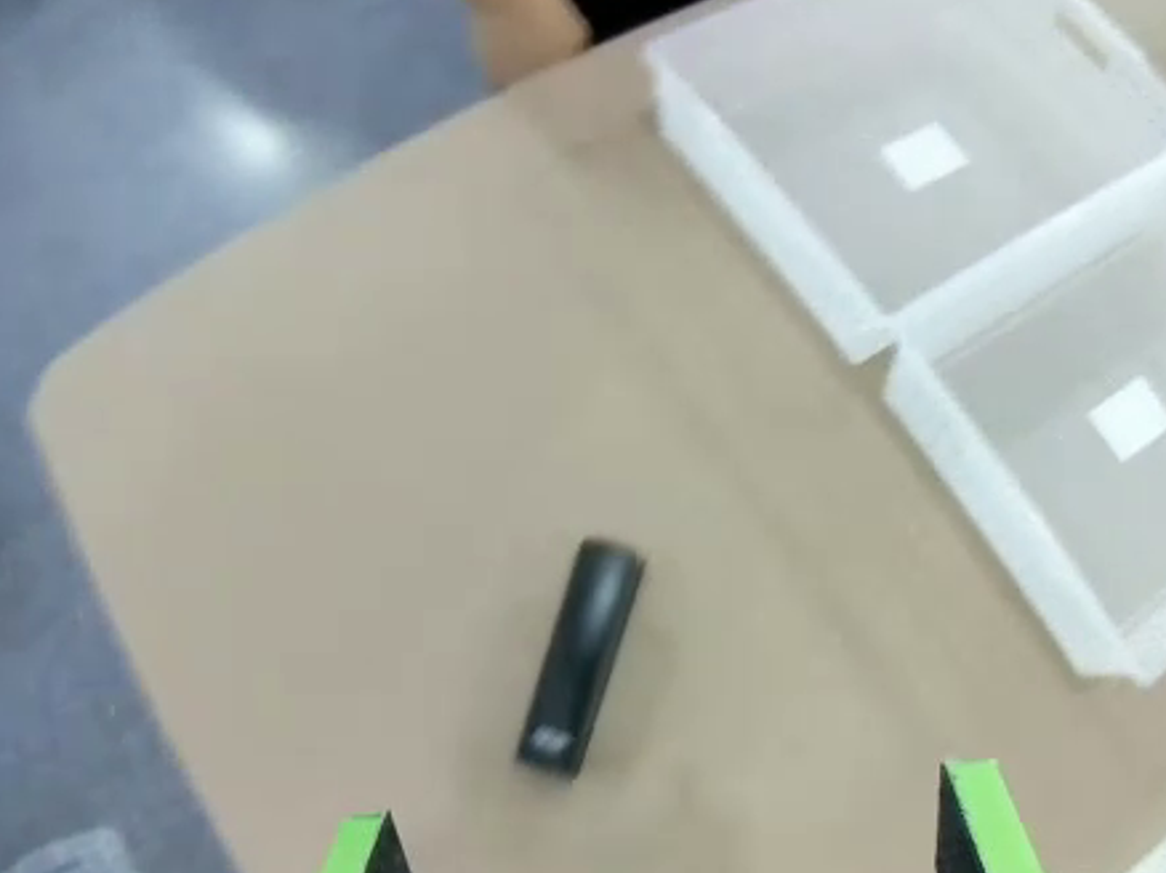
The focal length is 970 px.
### Could you tell me the width of the stapler (centimetres)? Answer in JSON.
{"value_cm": 3.3}

### Please estimate the real-world length of the stapler, taking its longest visible dimension. Measure in centimetres. Answer in JSON.
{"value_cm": 11.1}

### please estimate depth for the stapler
Measure in centimetres. Answer in JSON.
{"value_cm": 44.7}

